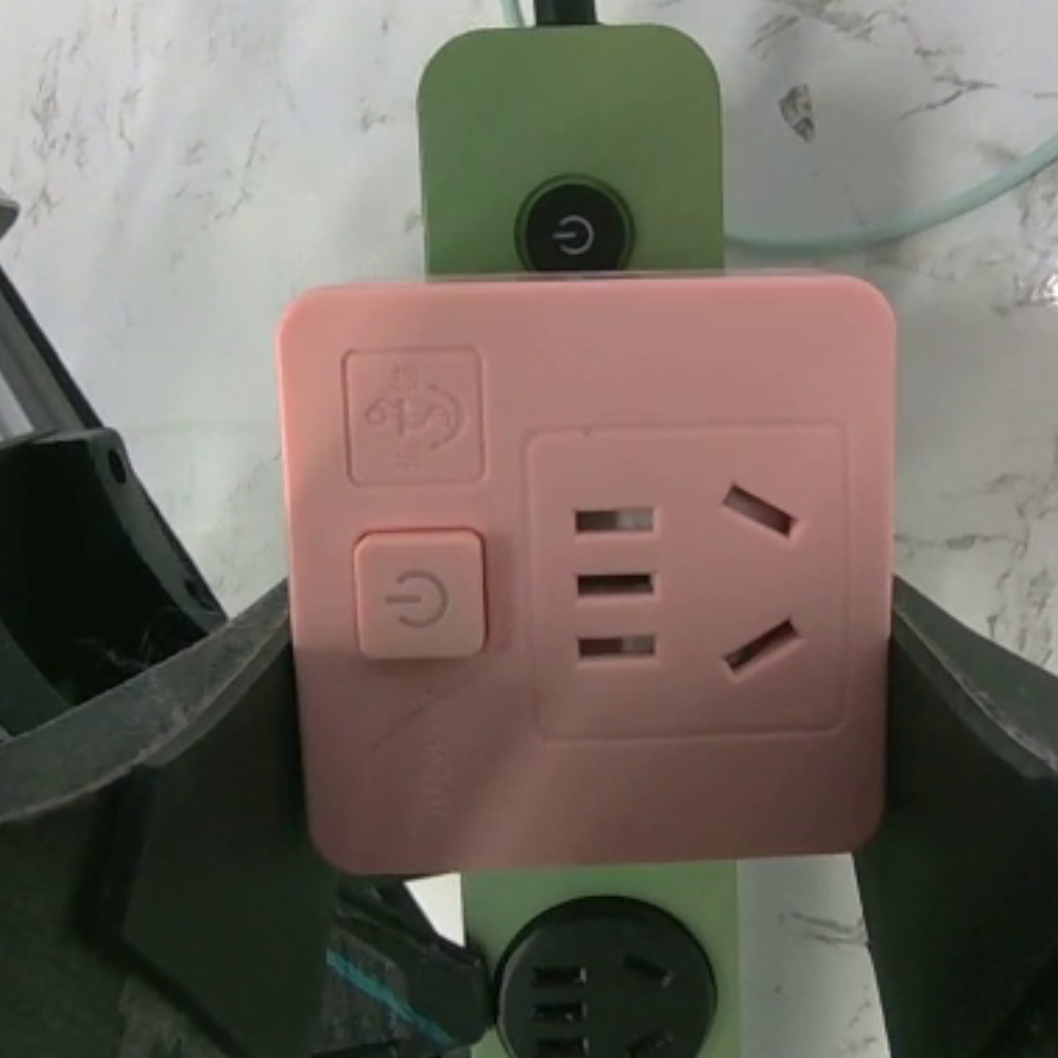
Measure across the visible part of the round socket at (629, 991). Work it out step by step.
Actual size ≈ 3.5 cm
Opposite edges: (498, 991), (716, 991)
Size in pixels = 716 - 498 = 218 px
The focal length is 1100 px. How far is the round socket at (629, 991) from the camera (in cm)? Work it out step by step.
Depth = focal length · actual size / size in pixels = 1100 · 3.5 / 218 = 17.7 cm
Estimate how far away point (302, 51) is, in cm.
29.5
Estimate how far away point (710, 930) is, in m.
0.177
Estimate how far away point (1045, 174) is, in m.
0.181
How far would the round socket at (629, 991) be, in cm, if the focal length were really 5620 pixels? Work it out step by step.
Depth = focal length · actual size / size in pixels = 5620 · 3.5 / 218 = 90.2 cm
